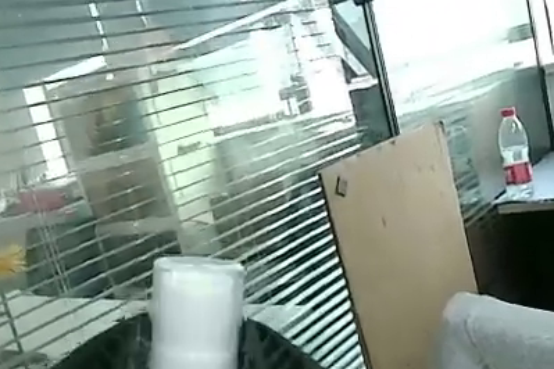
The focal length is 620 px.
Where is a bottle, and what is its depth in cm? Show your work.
Pixel: (513, 135)
Edges: (509, 109), (520, 198)
Size in the image = √((520 − 509)² + (198 − 109)²) = 90 px
Actual size ≈ 21.0 cm
Distance = focal length × actual size / size in the image = 620 × 21.0 / 90 = 144.7 cm
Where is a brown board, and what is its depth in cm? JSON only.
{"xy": [392, 201], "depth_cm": 116.8}
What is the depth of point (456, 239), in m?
1.33
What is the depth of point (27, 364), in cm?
71.3
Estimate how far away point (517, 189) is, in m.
1.48
